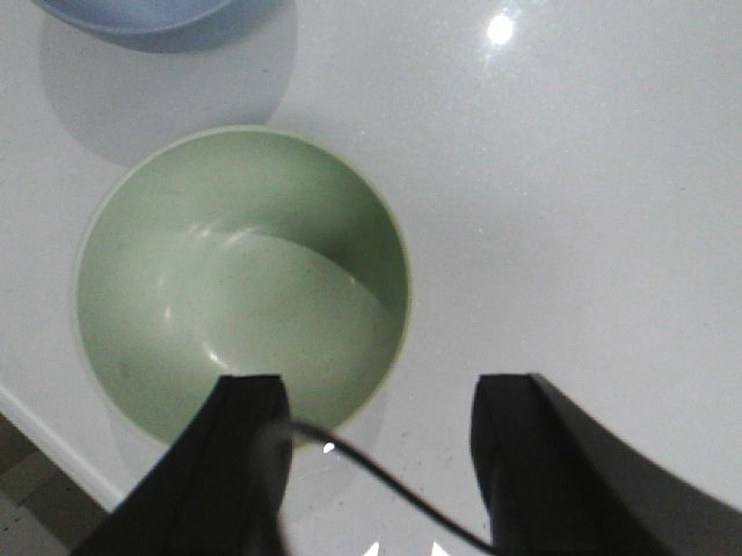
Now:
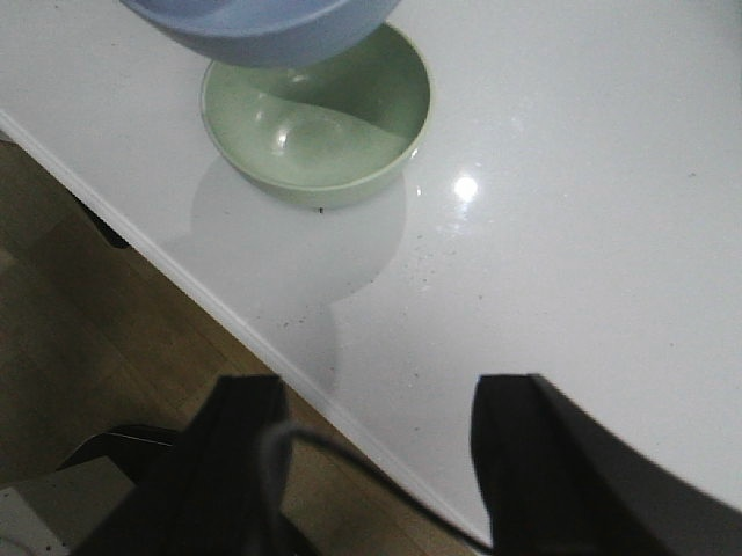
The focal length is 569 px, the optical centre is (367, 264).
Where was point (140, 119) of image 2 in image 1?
[21, 267]
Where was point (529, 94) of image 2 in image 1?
[558, 196]
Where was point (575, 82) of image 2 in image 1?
[628, 171]
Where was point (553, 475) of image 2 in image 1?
on the gripper
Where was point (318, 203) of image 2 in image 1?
hidden
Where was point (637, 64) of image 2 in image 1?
[724, 132]
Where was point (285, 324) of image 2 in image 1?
out of view
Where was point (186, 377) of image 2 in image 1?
hidden
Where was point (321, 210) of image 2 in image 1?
hidden
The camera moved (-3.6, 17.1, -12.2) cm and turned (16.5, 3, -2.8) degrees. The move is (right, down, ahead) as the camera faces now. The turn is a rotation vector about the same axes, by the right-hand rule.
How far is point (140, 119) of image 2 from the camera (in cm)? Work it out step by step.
Same point in image 1: (21, 267)
Lens distortion: small
With the camera's turn undone = (21, 267) rotated by (-16.5, -3, 2.8) degrees = (-41, 419)
Parallax in y = 419 - 119 = 300 px
Pixels from centre = 419 - 264 = 155 px
Depth = (focal length * move down - pixels from centre * move ahead) / parallax = (569 * 17.1 - 155 * (-12.2)) / 300 = (9729.9 - (-1891)) / 300 = 11620.9 / 300 = 38.7 cm
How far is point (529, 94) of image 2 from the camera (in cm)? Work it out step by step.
Same point in image 1: (558, 196)
Lens distortion: small
With the camera's turn undone = (558, 196) rotated by (-16.5, -3, 2.8) degrees = (526, 370)
Parallax in y = 370 - 94 = 276 px
Pixels from centre = 370 - 264 = 106 px
Depth = (focal length * move down - pixels from centre * move ahead) / parallax = (569 * 17.1 - 106 * (-12.2)) / 276 = (9729.9 - (-1293.2)) / 276 = 11023.1 / 276 = 39.9 cm
